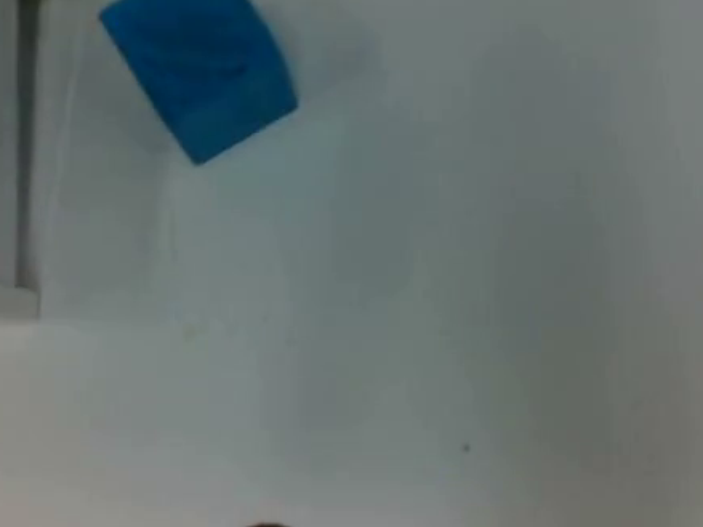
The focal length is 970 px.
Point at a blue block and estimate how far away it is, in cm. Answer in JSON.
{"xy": [199, 48], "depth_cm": 34.7}
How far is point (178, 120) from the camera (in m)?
0.352
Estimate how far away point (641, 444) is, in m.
0.356
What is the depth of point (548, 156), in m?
0.382
